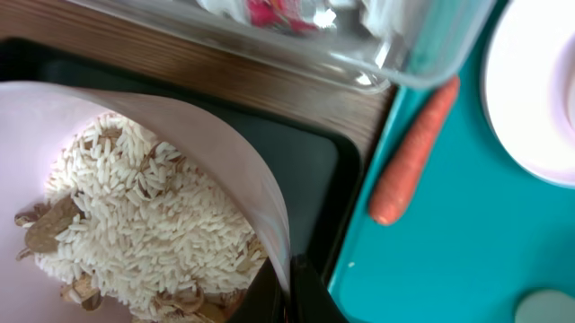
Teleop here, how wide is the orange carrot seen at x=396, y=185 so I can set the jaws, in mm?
About 23mm
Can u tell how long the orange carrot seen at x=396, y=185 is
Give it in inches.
About 4.6in
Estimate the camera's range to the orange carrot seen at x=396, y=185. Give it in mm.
About 231mm
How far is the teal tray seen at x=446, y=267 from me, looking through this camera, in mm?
About 274mm
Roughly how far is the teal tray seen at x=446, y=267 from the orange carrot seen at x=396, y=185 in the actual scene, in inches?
About 4.4in
